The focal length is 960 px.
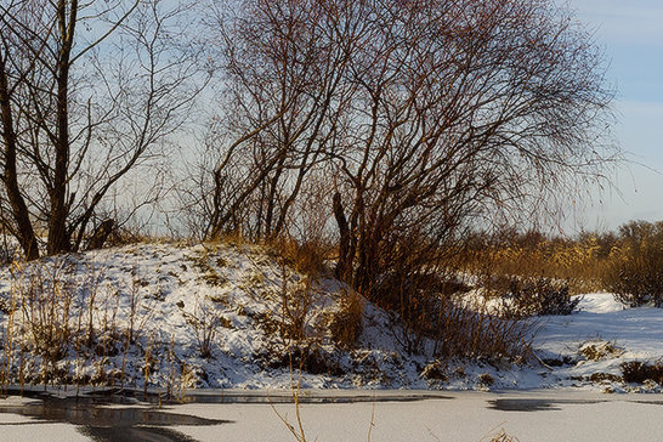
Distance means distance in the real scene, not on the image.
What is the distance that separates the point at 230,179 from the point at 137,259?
6.98 feet

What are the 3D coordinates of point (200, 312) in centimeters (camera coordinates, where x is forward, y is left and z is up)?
(1029, 142, -100)

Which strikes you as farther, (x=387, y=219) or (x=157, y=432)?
(x=387, y=219)

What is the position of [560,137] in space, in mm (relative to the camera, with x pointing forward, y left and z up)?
(11202, -2620, 952)

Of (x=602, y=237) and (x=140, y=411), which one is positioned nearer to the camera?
(x=140, y=411)

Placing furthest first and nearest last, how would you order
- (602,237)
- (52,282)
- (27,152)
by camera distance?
1. (602,237)
2. (27,152)
3. (52,282)

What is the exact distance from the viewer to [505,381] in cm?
1050

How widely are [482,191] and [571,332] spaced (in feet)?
10.2

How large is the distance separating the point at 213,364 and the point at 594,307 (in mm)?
9362

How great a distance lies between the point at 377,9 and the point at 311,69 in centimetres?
105

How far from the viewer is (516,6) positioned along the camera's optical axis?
1112cm

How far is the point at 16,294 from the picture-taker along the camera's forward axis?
391 inches

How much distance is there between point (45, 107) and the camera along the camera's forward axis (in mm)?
12050

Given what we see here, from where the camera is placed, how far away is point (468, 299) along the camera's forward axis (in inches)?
472

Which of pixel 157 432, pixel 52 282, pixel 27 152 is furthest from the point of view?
pixel 27 152

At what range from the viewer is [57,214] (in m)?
12.4

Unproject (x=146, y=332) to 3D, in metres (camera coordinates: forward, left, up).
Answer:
(9.80, 1.92, -1.15)

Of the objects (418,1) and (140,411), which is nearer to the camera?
(140,411)

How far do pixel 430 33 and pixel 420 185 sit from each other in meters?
1.74

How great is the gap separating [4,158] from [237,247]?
325 centimetres

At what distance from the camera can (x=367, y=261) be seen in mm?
11458

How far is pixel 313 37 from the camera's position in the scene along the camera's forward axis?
11.5m

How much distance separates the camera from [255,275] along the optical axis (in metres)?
11.0
